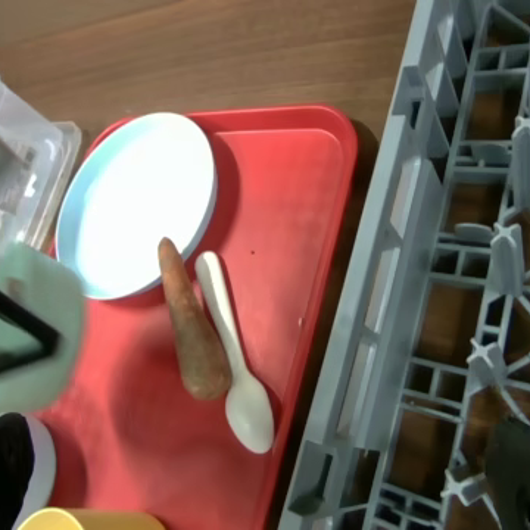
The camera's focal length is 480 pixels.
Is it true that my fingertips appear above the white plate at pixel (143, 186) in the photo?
no

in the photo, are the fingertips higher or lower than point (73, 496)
higher

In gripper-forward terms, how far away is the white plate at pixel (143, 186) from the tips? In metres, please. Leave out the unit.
0.370

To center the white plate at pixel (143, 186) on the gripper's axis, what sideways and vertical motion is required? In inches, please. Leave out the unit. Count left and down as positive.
[+4.4, +2.0]

